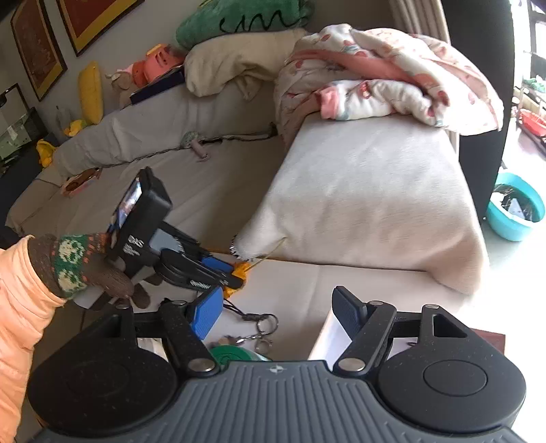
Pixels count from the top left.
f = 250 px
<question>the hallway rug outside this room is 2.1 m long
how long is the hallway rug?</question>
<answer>2.1 m</answer>
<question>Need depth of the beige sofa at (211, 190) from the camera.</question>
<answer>67.2 centimetres</answer>
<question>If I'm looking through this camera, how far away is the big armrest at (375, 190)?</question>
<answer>24.6 centimetres</answer>
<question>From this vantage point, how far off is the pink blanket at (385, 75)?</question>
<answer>30.6 centimetres</answer>
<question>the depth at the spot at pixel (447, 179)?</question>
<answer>22.6 centimetres</answer>
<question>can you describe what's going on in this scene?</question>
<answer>it's an indoor view of a light-coloured couch with blankets and other fabric piled on it and some small items lying around. someone's arm reaches in from the left next to a black device, and black gripper parts show along the bottom.</answer>
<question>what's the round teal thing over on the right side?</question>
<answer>a bucket or tub</answer>
